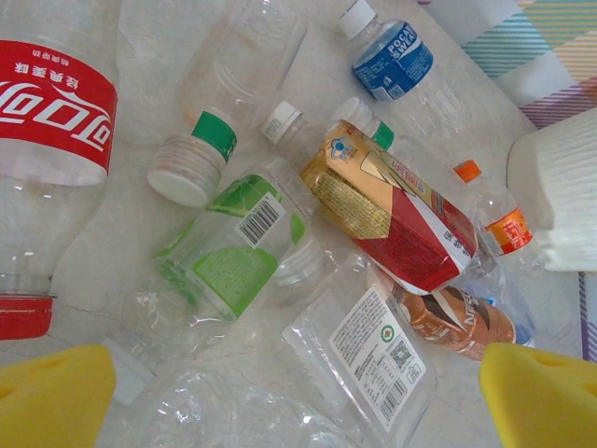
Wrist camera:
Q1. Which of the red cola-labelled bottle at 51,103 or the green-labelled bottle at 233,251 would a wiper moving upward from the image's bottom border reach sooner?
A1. The green-labelled bottle.

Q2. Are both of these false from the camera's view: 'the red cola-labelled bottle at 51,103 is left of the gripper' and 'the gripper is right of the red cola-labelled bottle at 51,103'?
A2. No.

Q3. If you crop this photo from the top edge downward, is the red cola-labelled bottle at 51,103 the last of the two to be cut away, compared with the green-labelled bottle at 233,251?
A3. No.

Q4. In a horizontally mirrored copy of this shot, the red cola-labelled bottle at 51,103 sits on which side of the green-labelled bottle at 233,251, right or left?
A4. Right.

